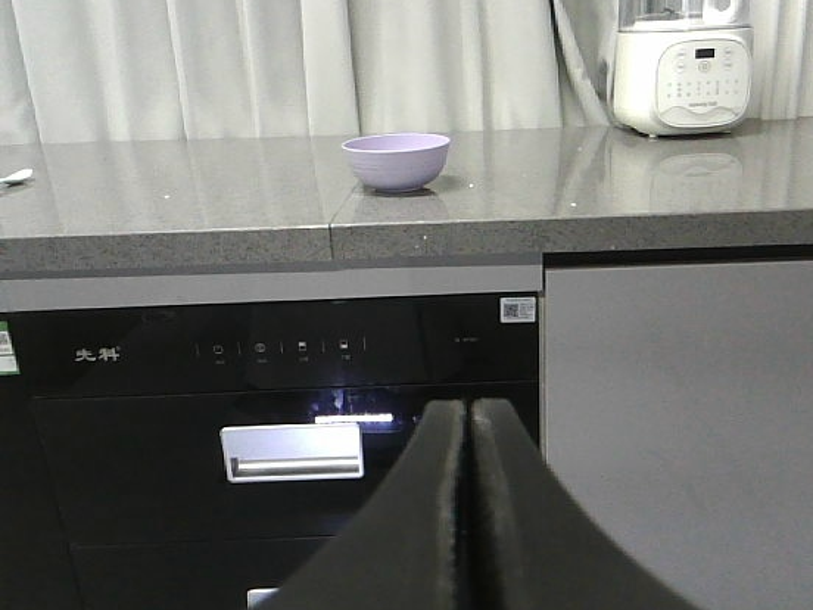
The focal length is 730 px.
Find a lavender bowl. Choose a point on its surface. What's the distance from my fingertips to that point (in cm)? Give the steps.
Where the fingertips would meet: pixel (470, 454), depth ≈ 12.0 cm
Lavender bowl: pixel (401, 161), depth ≈ 84.7 cm
Ahead = object depth − fingertip depth = 84.7 − 12.0 = 72.7 cm
Right of the fingertips ≈ -8.0 cm
Down from the fingertips ≈ -15.8 cm
Distance = √(ahead² + right² + down²) = √(72.7² + (-8.0)² + (-15.8)²) = 74.8 cm
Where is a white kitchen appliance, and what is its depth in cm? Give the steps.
Position in the image: (685, 33)
Edge pixels: (617, 38), (751, 38)
Size in pixels = 751 − 617 = 134 px
Physical size ≈ 20.5 cm
Depth = focal length × physical size / size in pixels = 730 × 20.5 / 134 = 111.7 cm
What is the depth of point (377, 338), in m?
0.827
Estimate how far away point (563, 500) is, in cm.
8.3
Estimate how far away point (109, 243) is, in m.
0.772
